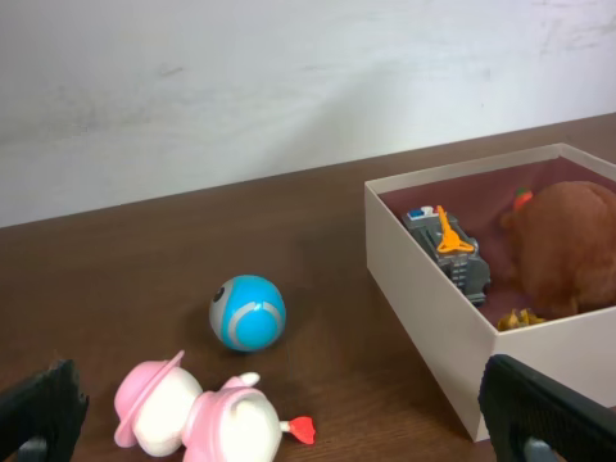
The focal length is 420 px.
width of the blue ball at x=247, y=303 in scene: 5.7 centimeters.
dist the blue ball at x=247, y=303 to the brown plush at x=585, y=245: 24.5 centimeters.
